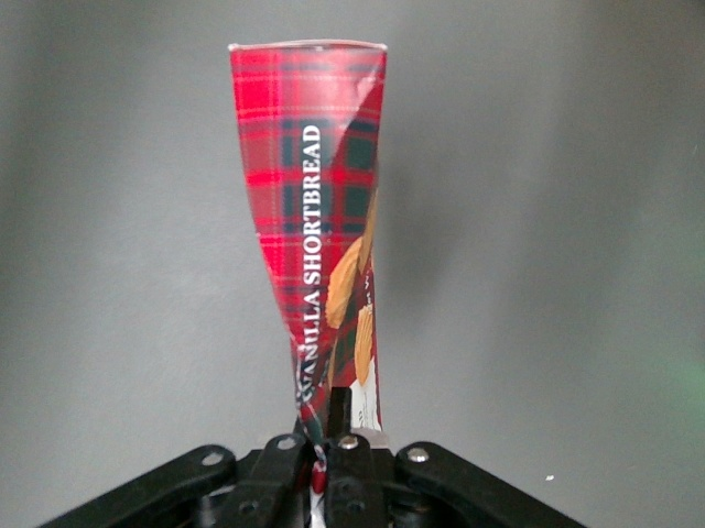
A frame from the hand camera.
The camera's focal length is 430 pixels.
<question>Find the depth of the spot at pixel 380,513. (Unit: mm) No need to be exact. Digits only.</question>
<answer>84</answer>
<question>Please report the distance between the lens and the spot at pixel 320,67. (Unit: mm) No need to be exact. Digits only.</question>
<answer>102</answer>
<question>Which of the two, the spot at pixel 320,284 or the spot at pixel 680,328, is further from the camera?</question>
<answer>spot at pixel 680,328</answer>
